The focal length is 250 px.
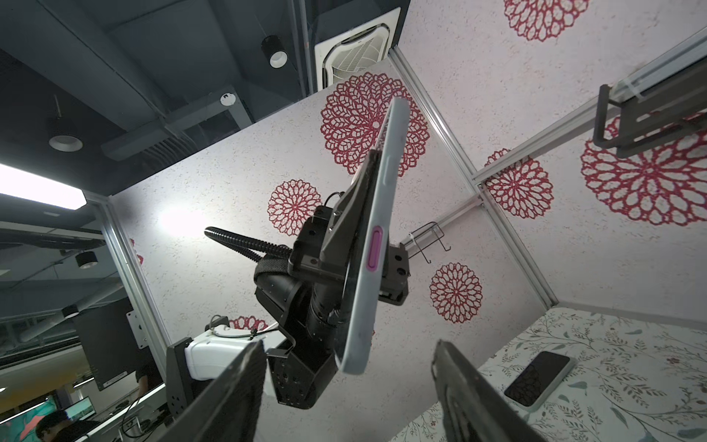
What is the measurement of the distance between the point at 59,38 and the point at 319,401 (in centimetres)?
248.2

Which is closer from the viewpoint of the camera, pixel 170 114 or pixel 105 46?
pixel 105 46

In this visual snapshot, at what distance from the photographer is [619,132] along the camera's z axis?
15.37 inches

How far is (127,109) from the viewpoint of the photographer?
215.7 cm

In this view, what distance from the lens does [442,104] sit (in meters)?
0.822

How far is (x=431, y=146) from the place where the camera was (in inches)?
33.88

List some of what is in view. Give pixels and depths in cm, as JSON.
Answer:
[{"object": "case", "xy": [376, 229], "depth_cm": 12.3}]

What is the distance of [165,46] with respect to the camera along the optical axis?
2.383 m

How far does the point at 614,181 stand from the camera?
0.496 meters

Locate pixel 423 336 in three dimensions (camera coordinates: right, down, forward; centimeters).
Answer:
(21.7, 34.3, 74.4)

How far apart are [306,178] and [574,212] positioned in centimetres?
72.3

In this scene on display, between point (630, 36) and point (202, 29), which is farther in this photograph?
point (202, 29)

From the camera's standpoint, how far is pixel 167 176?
2.512ft

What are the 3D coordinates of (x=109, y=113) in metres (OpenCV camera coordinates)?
(-2.061, -0.806, 2.095)

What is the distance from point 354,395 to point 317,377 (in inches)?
21.74

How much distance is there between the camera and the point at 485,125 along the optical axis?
707 mm

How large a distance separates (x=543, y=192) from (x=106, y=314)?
1285 mm
